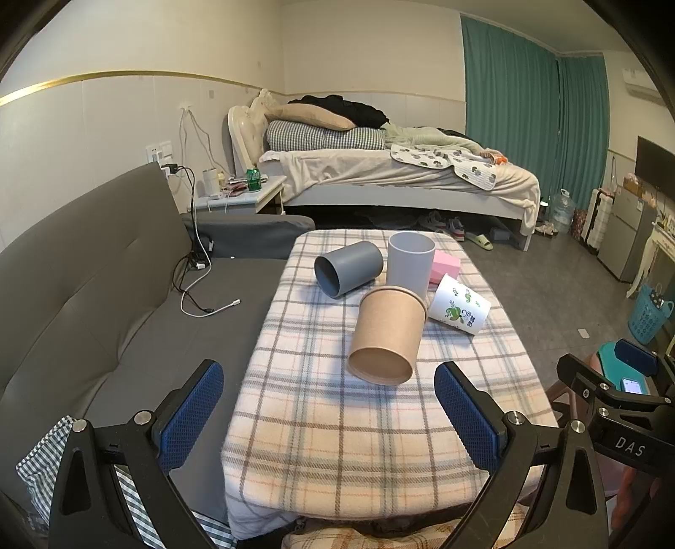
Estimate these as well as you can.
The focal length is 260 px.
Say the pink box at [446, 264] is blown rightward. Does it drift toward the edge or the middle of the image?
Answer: the edge
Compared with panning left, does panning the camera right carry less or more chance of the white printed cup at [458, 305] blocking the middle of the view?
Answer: more
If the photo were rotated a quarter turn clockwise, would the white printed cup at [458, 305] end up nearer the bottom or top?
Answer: bottom
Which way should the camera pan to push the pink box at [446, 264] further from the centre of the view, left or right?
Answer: left
